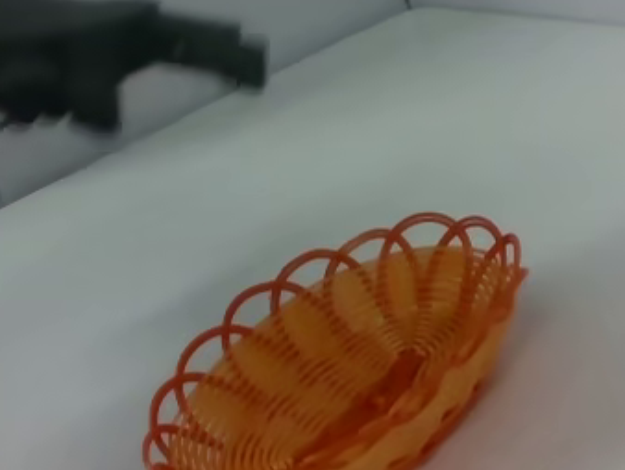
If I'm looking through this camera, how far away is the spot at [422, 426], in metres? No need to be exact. 0.40 metres
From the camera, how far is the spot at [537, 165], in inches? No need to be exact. 24 inches
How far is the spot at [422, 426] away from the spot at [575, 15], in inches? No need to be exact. 19 inches
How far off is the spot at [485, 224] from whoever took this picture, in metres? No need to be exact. 0.49 metres
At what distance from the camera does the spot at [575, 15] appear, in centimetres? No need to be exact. 80 centimetres
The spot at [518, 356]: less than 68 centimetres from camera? yes
